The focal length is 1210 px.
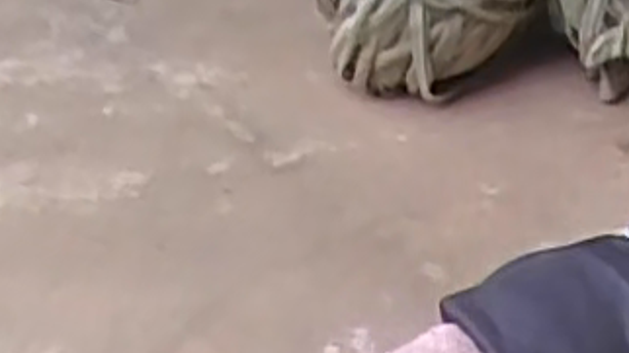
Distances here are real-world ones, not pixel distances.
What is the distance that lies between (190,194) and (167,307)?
27.8cm

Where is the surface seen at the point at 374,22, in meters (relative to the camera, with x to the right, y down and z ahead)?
(0.076, -0.196, 1.528)

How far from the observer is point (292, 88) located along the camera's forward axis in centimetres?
167.5

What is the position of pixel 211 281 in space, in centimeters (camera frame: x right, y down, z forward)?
(-10.5, 10.9, 127.9)

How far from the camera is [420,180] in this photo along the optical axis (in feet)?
4.707

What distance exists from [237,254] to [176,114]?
0.392m

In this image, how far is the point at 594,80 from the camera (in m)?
1.537

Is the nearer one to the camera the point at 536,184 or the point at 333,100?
the point at 536,184

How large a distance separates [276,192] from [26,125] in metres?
0.397

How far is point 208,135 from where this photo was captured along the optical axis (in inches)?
62.57

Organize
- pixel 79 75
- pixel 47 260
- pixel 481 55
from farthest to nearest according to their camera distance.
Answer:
1. pixel 79 75
2. pixel 481 55
3. pixel 47 260

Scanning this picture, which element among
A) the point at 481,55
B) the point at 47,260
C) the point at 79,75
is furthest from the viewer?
the point at 79,75

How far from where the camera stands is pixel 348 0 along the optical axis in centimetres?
161.5

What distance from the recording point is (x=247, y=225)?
4.537 ft

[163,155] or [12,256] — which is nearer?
[12,256]

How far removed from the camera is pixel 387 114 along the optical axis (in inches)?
61.55

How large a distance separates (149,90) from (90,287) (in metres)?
0.488

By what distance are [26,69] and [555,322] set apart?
1606 millimetres

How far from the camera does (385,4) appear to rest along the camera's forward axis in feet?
4.967

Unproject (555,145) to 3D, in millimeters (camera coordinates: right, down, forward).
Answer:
(304, -39, 1500)

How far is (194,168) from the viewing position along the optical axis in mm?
1525

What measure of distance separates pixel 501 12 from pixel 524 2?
3.4cm

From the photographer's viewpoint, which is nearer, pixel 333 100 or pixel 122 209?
pixel 122 209
